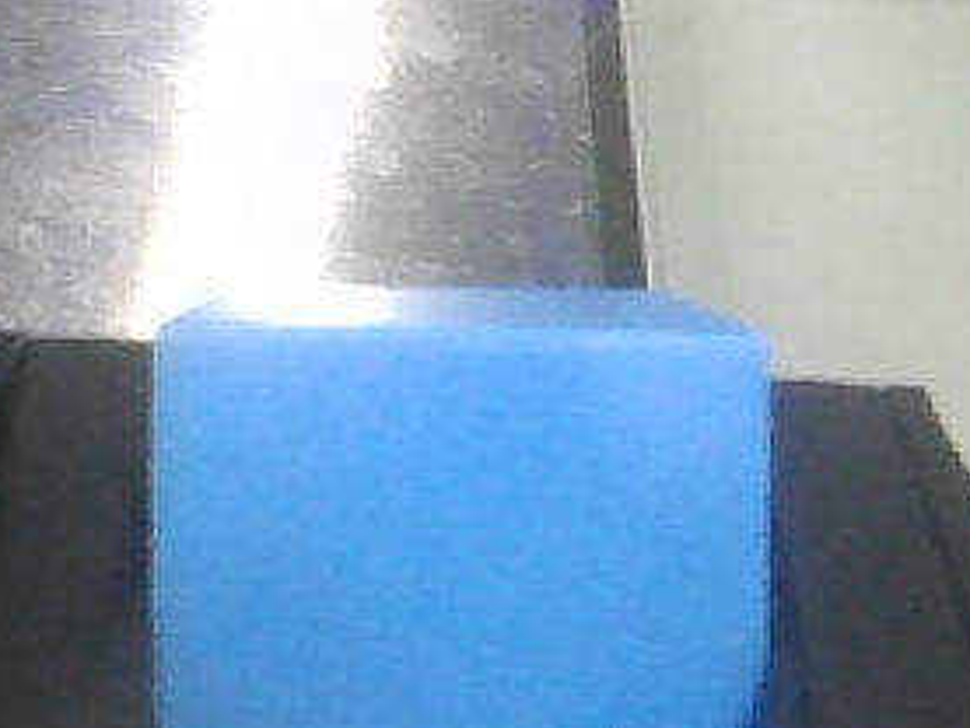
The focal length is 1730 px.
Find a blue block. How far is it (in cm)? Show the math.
Pixel: (463, 523)
Endpoints: (157, 619), (766, 625)
Size in pixels = sqrt((766 - 157)^2 + (625 - 619)^2) = 609 px
True size ≈ 3.3 cm
Depth = focal length * true size / size in pixels = 1730 * 3.3 / 609 = 9.4 cm
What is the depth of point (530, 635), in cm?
9.5
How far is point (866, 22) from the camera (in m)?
0.39
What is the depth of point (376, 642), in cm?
9.5
